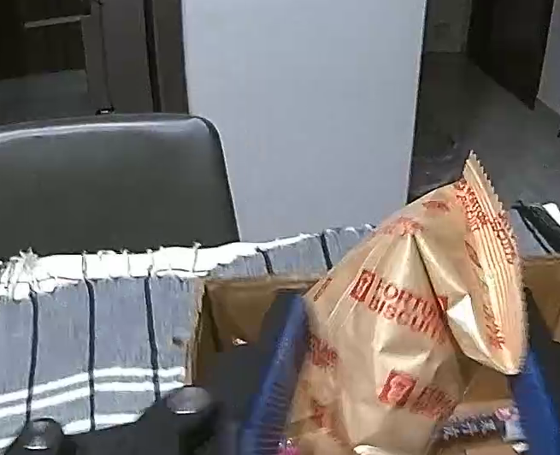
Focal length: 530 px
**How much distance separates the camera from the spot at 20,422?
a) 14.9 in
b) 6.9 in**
a

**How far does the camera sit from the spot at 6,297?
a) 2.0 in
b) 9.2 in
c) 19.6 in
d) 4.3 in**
c

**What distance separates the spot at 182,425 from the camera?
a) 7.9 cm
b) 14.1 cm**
a

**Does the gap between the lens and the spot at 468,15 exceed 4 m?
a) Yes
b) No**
b

